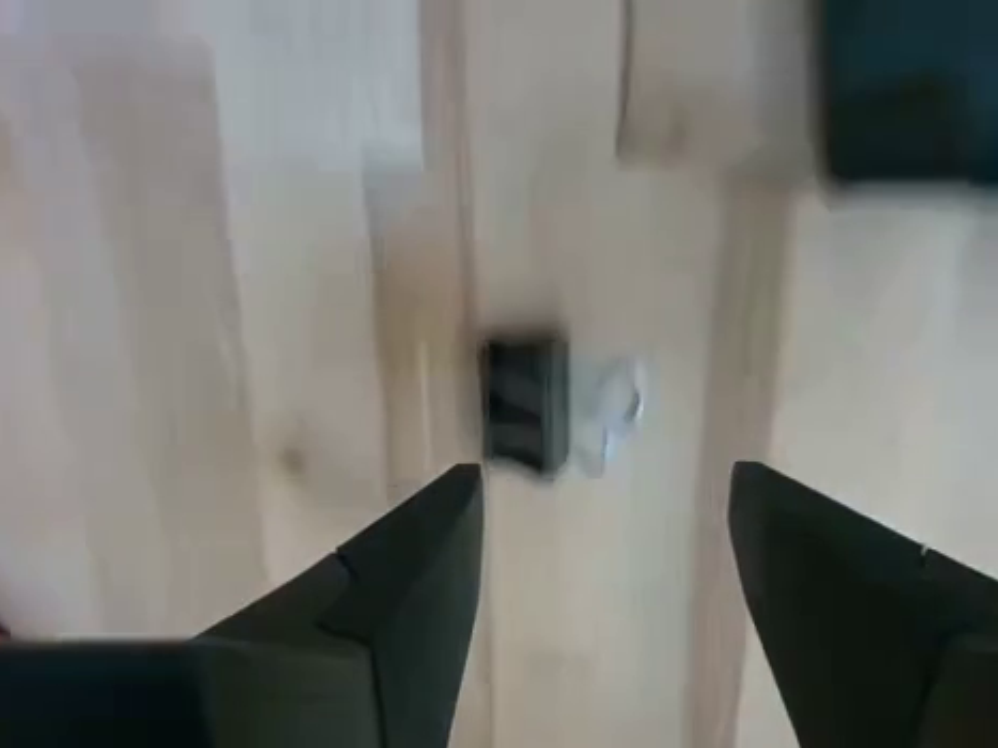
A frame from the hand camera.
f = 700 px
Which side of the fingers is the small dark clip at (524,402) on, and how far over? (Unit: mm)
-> Left by 18 mm
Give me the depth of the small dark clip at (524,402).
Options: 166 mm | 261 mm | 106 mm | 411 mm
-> 166 mm
